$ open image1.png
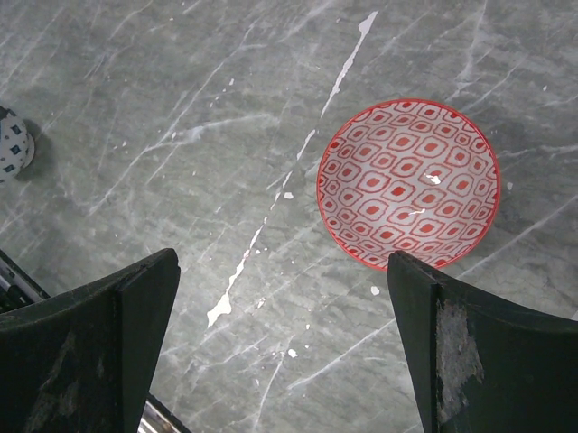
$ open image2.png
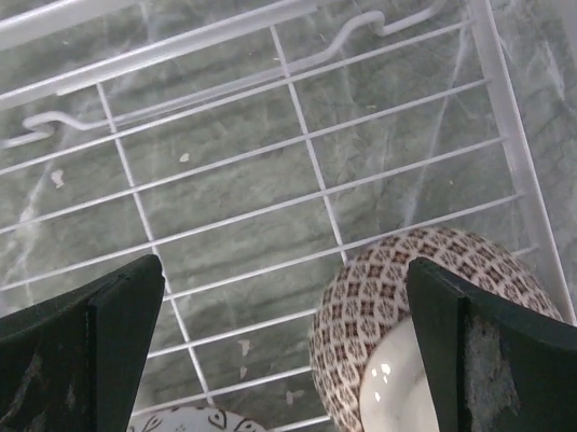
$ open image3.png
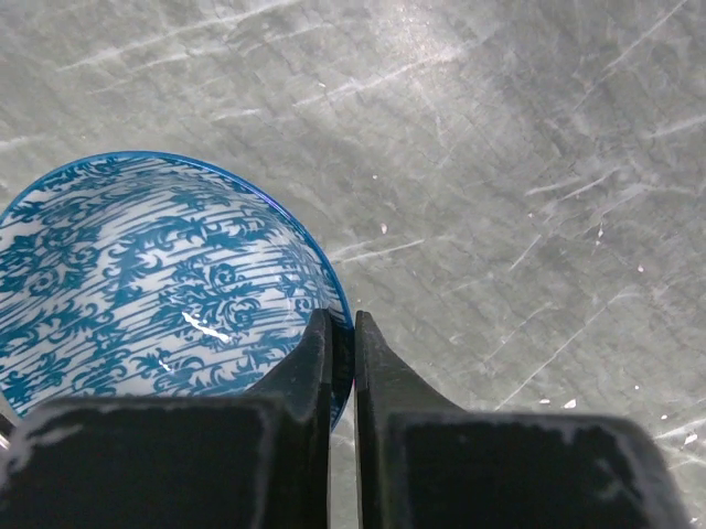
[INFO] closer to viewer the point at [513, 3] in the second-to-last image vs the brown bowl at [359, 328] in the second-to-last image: brown bowl at [359, 328] in the second-to-last image
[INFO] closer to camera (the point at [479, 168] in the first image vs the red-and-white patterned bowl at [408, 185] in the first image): point at [479, 168] in the first image
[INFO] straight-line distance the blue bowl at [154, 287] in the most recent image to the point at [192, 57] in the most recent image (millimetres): 92
